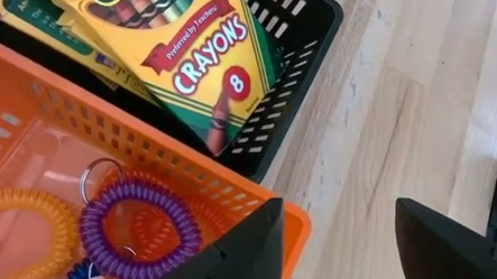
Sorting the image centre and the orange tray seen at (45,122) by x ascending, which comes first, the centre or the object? The object.
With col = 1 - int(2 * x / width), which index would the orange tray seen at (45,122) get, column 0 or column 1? Column 1.
